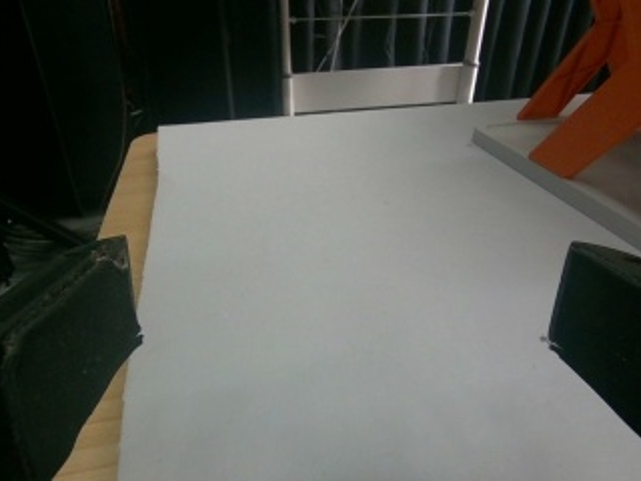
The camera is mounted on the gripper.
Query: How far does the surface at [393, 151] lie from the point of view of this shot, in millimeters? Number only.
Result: 356
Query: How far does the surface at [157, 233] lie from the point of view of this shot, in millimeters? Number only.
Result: 251
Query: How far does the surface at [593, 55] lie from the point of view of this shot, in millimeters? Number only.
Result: 370
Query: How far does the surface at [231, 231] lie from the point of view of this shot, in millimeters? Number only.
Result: 252
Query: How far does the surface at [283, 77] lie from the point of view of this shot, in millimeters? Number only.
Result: 1812
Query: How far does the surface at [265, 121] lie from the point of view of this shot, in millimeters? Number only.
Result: 429
